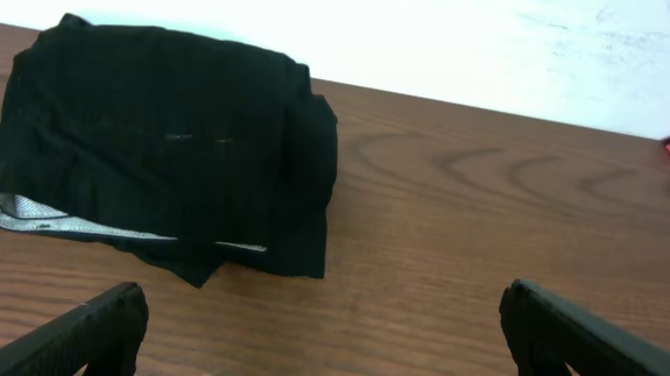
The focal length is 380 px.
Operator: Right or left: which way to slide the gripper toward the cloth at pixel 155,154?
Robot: Left
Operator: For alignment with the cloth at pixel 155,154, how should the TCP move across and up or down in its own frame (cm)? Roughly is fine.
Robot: 16 centimetres to the left, 7 centimetres down
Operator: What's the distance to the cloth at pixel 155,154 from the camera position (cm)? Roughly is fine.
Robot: 35 centimetres
